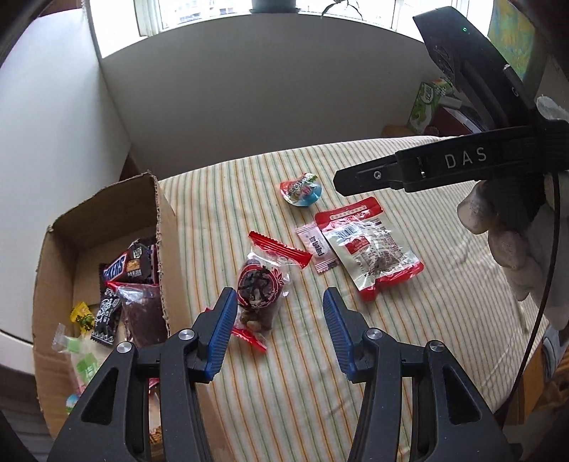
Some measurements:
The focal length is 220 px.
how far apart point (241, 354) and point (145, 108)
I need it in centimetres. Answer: 66.3 centimetres.
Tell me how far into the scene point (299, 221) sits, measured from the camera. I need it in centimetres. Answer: 21.5 centimetres.
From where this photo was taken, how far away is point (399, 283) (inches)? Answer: 7.1 inches.
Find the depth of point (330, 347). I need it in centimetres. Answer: 15.3 centimetres.
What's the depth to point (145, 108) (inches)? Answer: 18.3 inches.
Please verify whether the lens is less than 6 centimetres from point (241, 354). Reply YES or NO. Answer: NO.
